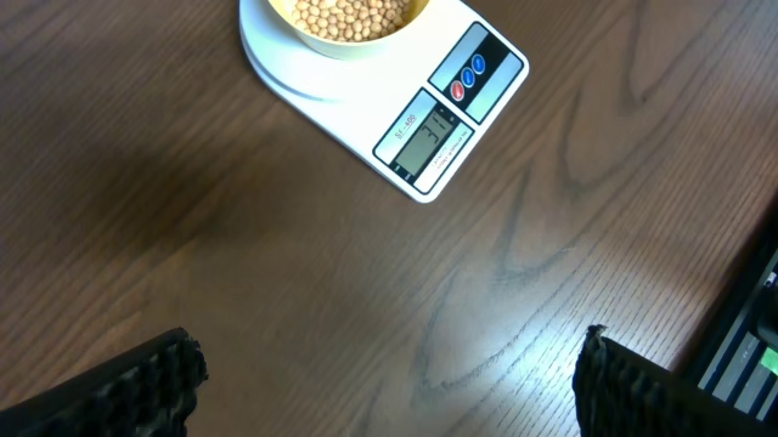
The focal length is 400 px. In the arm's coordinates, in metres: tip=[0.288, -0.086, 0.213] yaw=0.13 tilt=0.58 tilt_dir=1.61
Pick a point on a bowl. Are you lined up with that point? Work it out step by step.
Bowl: at (342, 50)
Where the gripper would land: (375, 295)
Offset right in the image ≈ -0.025 m
Offset up in the image ≈ 0.165 m
Image right, in the arm's axes = (cos(yaw), sin(yaw)) = (cos(0.13), sin(0.13)) = (0.992, 0.130)
Image up, in the arm's axes = (-sin(yaw), cos(yaw)) = (-0.130, 0.992)
Move = offset right × image right + offset up × image up = -0.025 × (0.992, 0.130) + 0.165 × (-0.130, 0.992) = (-0.046, 0.160) m
Target = tip + move = (0.288, -0.086) + (-0.046, 0.160) = (0.242, 0.074) m
Distance to move = √((-0.046)² + 0.160²) = 0.166 m
Lined up (within 0.02 m)? 0.166 ≥ 0.02, so no
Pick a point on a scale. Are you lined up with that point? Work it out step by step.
Scale: at (409, 102)
Where the gripper would land: (375, 295)
Offset right in the image ≈ 0.024 m
Offset up in the image ≈ 0.150 m
Image right, in the arm's axes = (cos(yaw), sin(yaw)) = (cos(0.13), sin(0.13)) = (0.992, 0.130)
Image up, in the arm's axes = (-sin(yaw), cos(yaw)) = (-0.130, 0.992)
Move = offset right × image right + offset up × image up = 0.024 × (0.992, 0.130) + 0.150 × (-0.130, 0.992) = (0.004, 0.152) m
Target = tip + move = (0.288, -0.086) + (0.004, 0.152) = (0.292, 0.066) m
Distance to move = √(0.004² + 0.152²) = 0.152 m
Lined up (within 0.02 m)? 0.152 ≥ 0.02, so no
